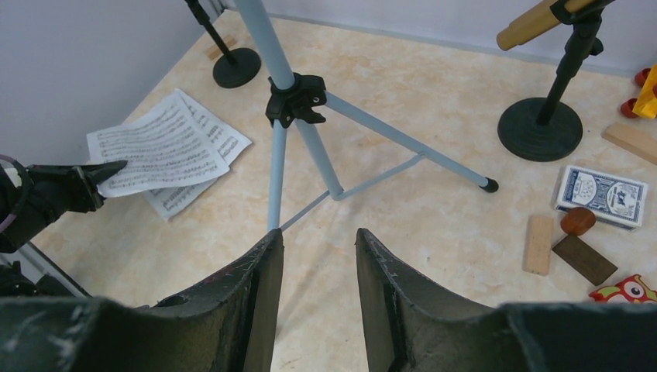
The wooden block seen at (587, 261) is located 16.2 in from the end effector's fingertips.
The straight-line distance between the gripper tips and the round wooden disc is 16.0 in.
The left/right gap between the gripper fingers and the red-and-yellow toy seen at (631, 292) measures 13.5 in to the right.
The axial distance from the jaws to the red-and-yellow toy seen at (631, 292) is 2.7 in.
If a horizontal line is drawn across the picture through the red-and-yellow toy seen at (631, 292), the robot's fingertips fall above it.
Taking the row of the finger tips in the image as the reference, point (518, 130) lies above it.
